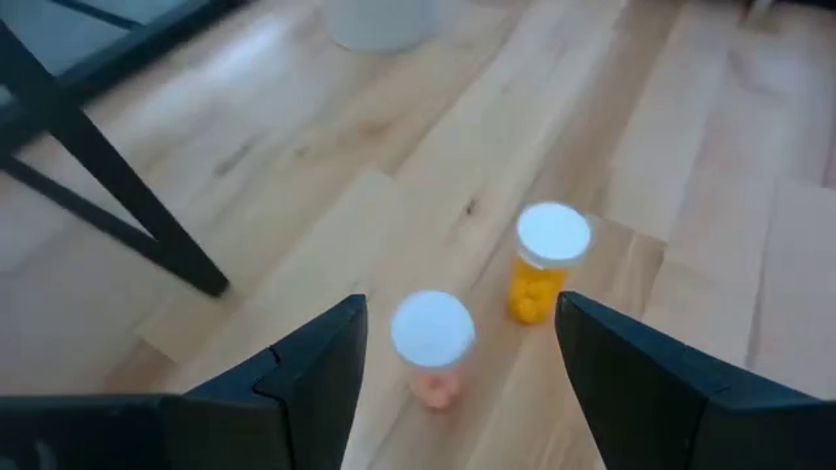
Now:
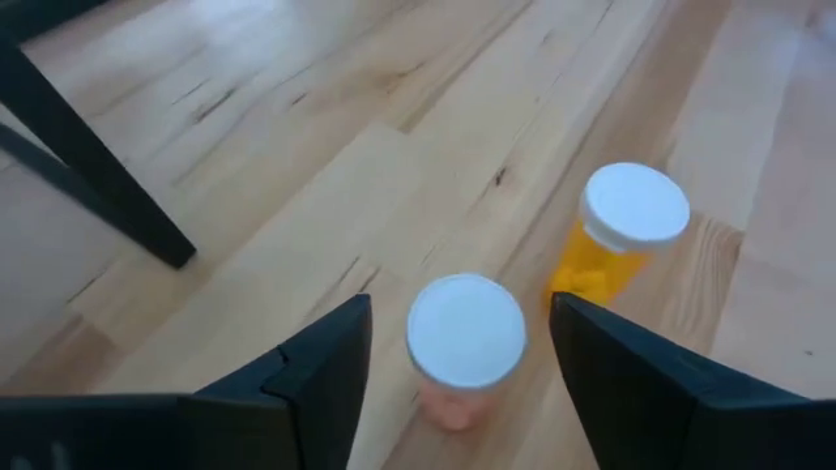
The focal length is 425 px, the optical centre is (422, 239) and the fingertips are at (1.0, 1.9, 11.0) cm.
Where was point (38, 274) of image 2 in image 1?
[108, 308]
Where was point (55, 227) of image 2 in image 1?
[118, 271]
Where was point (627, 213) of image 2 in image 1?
[545, 241]
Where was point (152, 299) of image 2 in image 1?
[198, 324]
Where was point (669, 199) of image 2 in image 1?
[575, 229]
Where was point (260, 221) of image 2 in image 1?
[278, 255]
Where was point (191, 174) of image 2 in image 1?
[220, 218]
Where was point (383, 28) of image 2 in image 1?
[371, 86]
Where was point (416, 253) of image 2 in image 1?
[402, 276]
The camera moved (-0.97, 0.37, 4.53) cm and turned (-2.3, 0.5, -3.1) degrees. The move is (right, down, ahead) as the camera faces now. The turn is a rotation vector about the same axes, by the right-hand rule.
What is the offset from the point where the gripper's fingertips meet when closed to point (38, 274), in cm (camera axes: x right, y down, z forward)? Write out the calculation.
Match in image 1: (108, 308)
Lens distortion: small
Corrected for the turn = (108, 308) rotated by (2.3, -0.5, 3.1) degrees = (101, 274)
Shift in x = 101 − 38 = 63 px
Pixels from centre = 101 − 422 = -321 px
Depth = (focal length × move right − pixels from centre × move ahead) ÷ shift = (425 × (-0.97) − (-321) × 4.53) ÷ 63 = (-412.25 − (-1454.13)) ÷ 63 = 1041.88 ÷ 63 = 16.5 cm
Right of the camera ≈ -15.1 cm
Down from the camera ≈ 1.4 cm
Offset = (right, down, depth) − fingertips = (-15.1, 1.4, 16.5) − (1.0, 1.9, 11.0) = (-16.1, -0.5, 5.5) cm
If I closed now, would that point be between the fingertips? no
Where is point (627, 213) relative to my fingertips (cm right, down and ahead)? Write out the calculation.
Match in image 1: (545, 241)
Lens distortion: small
Corrected for the turn = (545, 241) rotated by (2.3, -0.5, 3.1) degrees = (541, 230)
Shift in x = 541 − 627 = -86 px
Pixels from centre = 541 − 422 = 119 px
Depth = (focal length × move right − pixels from centre × move ahead) ÷ shift = (425 × (-0.97) − 119 × 4.53) ÷ (-86) = (-412.25 − 539.07) ÷ (-86) = -951.32 ÷ (-86) = 11.1 cm
Right of the camera = (x − centre x) × depth ÷ focal length = (627 − 422) × 11.1 ÷ 425 = 5.4 cm
Down from the camera = (y − centre y) × depth ÷ focal length = (213 − 239) × 11.1 ÷ 425 = -0.7 cm
Offset = (right, down, depth) − fingertips = (5.4, -0.7, 11.1) − (1.0, 1.9, 11.0) = (4.4, -2.6, 0.1) cm
If I closed now, would that point be between the fingertips? no
